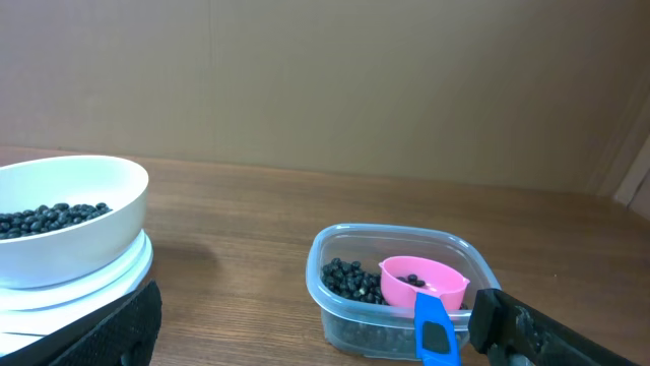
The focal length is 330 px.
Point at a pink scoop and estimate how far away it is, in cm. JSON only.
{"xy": [418, 265], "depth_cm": 32.6}
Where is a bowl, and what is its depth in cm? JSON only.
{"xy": [48, 258], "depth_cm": 25.2}
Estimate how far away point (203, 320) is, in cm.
30.7
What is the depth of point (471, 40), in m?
0.530
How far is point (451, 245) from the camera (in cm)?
32.6
